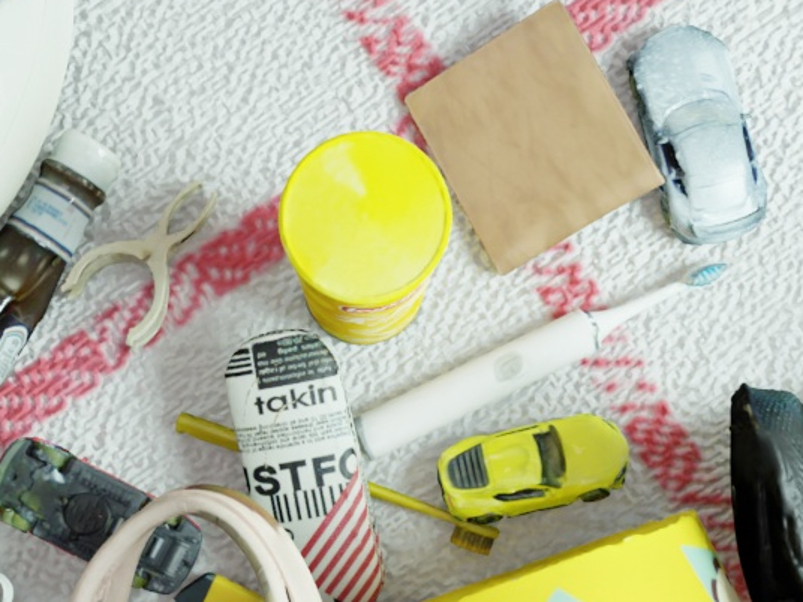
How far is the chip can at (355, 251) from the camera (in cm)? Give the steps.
Edges: (364, 131), (364, 344)
Real size across the view ~ 10.3 cm
Apparent size = 344 - 131 = 213 px
Focal length ~ 1370 px
Depth = focal length * real size / apparent size = 1370 * 10.3 / 213 = 66.2 cm
